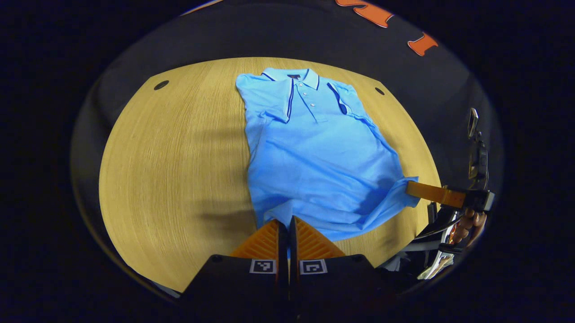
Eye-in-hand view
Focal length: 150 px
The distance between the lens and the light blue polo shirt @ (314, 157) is 10 inches.
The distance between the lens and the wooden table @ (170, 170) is 7 inches.
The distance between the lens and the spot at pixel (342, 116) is 13 inches.
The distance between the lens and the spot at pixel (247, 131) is 10 inches.
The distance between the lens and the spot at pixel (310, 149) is 10 inches.
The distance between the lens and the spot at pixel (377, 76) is 20 inches.
